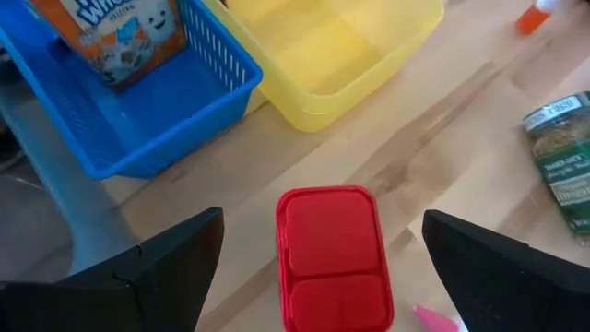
the blue bin at (130,130) distance along gripper axis: 12.2 centimeters
EE-frame delta to the red lid at (336,300): 0.6 centimeters right / 3.5 centimeters down / 0.2 centimeters back
tip-to-orange box at (123,32) offset: 12.6 centimeters left / 7.4 centimeters up / 11.7 centimeters forward
fingertip centering move for the blue bin at (130,130): 13.6 centimeters left / 0.7 centimeters up
